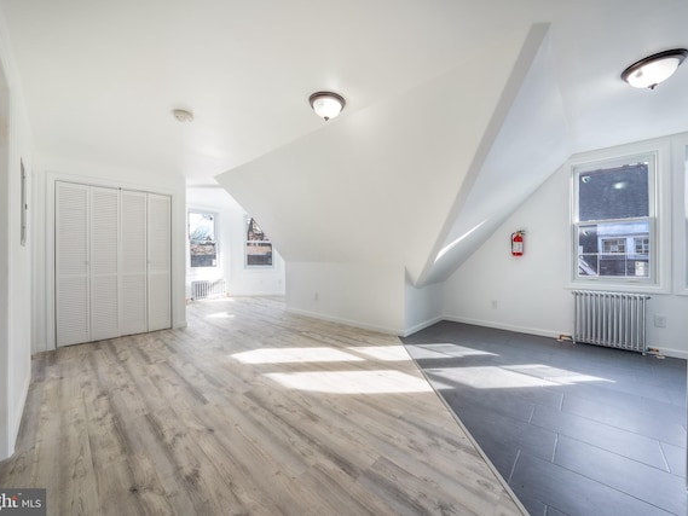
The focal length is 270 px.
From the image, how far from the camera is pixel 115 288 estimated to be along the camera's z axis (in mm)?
3998

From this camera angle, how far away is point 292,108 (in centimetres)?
244

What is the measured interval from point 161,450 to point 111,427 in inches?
21.9

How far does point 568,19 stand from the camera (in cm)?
156

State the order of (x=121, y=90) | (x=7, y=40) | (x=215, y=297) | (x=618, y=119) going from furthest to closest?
1. (x=215, y=297)
2. (x=618, y=119)
3. (x=121, y=90)
4. (x=7, y=40)

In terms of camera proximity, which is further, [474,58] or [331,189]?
[331,189]

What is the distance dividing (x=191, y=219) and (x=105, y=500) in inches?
275

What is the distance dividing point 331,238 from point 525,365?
3039 mm

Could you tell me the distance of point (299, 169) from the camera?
3.45 m

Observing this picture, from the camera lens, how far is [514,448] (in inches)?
66.6

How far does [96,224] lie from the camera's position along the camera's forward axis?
3841 millimetres

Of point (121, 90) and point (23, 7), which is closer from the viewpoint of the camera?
point (23, 7)

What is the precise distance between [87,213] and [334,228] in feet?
11.1

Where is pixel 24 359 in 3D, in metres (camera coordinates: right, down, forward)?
(-2.77, 0.88, 2.42)

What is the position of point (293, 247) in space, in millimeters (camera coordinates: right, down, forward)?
(-978, -220, 5300)

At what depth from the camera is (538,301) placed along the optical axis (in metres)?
4.03

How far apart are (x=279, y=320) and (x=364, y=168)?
334 centimetres

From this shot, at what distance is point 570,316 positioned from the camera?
3.78 m

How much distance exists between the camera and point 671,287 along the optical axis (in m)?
3.12

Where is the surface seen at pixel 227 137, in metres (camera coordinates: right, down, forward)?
(-1.29, -1.35, 3.06)

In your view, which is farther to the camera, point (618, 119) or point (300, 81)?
point (618, 119)

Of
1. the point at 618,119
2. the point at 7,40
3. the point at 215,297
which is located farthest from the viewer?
the point at 215,297

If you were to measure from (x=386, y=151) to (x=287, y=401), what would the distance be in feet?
8.08
